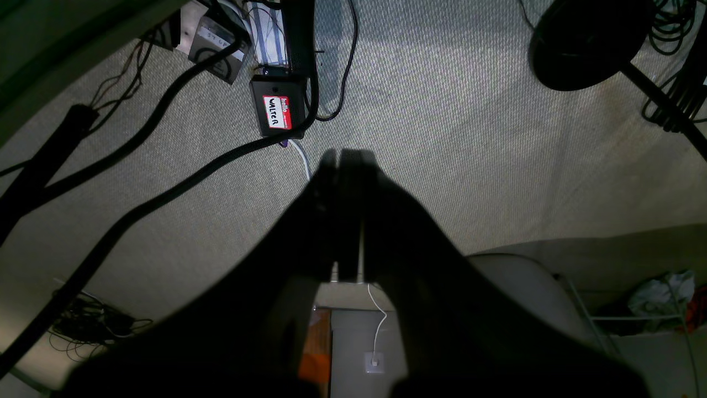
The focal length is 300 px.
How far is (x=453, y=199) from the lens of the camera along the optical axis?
0.910m

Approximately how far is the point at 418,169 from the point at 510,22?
15.06 inches

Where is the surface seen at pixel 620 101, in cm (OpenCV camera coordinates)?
(62.6, -23.0, 70.4)

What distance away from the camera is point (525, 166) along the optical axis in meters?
0.831

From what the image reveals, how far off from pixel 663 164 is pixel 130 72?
136.6cm

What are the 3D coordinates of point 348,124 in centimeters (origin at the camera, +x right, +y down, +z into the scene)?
(-1.4, -18.1, 72.7)

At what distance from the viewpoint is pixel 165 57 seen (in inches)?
23.79

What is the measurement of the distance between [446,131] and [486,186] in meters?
0.241

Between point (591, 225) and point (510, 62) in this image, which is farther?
point (591, 225)

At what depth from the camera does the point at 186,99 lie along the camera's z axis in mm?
670

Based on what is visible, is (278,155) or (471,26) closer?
(471,26)

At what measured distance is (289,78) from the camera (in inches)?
22.44

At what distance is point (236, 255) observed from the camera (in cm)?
106.7

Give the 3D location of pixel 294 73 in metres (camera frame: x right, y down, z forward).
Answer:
(-0.113, -0.238, 0.573)

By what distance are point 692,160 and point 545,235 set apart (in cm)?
42.6

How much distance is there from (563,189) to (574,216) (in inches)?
6.22

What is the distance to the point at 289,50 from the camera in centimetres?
54.6

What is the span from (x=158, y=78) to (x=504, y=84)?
29.30 inches

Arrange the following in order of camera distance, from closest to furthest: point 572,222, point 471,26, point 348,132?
point 471,26 < point 348,132 < point 572,222

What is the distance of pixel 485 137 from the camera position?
76.3 centimetres

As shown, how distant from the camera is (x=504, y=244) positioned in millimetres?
1075

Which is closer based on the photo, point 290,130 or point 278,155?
point 290,130

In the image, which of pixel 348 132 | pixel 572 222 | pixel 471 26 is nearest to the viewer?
pixel 471 26
